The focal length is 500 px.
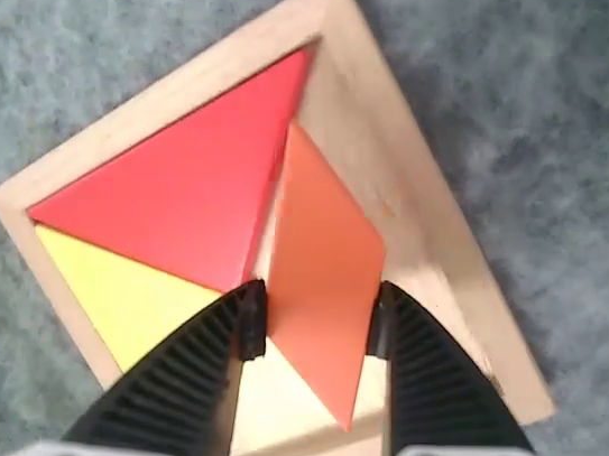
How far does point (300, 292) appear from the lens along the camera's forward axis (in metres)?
0.115

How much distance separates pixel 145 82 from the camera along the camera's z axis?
14.0 cm

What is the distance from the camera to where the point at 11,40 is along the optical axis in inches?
5.75

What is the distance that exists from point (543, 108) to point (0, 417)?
203 mm

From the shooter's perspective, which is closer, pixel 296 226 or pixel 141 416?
pixel 141 416

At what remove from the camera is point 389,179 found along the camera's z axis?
0.129 metres

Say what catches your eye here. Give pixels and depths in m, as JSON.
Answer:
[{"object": "red triangle", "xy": [188, 188], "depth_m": 0.137}, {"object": "orange parallelogram", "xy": [322, 268], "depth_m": 0.114}, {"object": "yellow triangle", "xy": [121, 286], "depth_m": 0.151}, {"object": "wooden tray", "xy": [166, 111], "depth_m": 0.134}]

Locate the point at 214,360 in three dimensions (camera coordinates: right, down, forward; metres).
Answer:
(-0.017, 0.025, 0.097)

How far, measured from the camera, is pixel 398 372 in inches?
3.68

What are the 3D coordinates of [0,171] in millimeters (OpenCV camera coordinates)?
(-93, -17, 158)

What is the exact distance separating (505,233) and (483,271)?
0.47 inches

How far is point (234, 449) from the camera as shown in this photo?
0.165m

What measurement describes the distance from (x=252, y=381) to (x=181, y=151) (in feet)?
0.238

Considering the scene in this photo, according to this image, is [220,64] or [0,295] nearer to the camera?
[220,64]

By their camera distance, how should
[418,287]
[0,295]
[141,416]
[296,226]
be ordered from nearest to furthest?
[141,416] → [296,226] → [418,287] → [0,295]

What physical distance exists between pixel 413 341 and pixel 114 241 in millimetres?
91

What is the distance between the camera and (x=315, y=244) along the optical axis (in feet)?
0.369

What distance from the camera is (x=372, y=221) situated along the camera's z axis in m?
0.133
